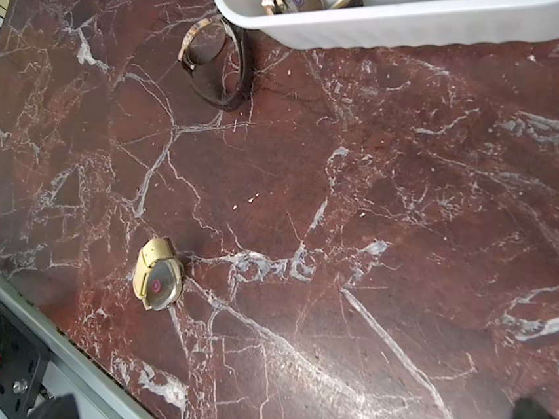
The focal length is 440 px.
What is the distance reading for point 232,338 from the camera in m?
0.32

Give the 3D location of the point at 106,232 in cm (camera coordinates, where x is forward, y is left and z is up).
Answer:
(41.4, 16.0, -1.8)

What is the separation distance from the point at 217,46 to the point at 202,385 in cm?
25.0

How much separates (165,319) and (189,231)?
0.07 m

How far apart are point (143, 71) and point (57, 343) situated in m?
0.25

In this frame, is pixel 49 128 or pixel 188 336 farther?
pixel 49 128

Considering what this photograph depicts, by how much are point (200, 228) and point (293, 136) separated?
4.02 inches

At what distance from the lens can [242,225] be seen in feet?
1.08

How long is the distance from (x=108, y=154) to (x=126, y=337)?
16.2 centimetres

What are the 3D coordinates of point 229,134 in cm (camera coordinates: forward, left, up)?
(34.9, 4.0, 5.7)

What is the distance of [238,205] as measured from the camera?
0.34m

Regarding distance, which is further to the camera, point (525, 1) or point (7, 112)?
point (7, 112)

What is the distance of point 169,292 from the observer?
0.36 m

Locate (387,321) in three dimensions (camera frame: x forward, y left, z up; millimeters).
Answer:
(265, -63, -60)

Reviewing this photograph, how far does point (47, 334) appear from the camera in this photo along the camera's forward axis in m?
0.44

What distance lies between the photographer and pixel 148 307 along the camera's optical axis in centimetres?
36.3

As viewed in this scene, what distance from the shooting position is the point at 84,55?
47.7 cm

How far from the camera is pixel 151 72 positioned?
410 mm

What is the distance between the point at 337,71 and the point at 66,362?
13.45 inches

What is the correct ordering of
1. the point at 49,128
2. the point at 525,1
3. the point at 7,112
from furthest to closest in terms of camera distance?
the point at 7,112 → the point at 49,128 → the point at 525,1

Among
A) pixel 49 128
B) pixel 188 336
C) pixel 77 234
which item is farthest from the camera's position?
pixel 49 128

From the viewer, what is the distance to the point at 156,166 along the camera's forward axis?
39.0 centimetres

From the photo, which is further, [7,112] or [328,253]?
[7,112]
